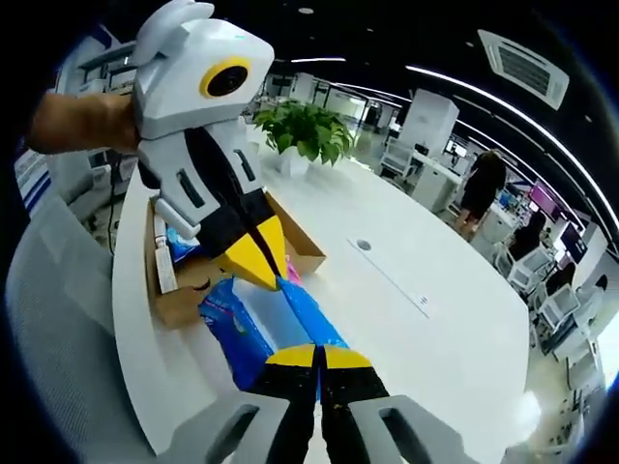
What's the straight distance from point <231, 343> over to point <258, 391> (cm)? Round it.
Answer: 7 centimetres.
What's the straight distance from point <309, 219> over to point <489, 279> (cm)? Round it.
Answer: 74 centimetres.
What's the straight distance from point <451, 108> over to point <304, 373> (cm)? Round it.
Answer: 610 centimetres.
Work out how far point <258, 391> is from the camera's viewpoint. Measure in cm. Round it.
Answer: 6 centimetres.
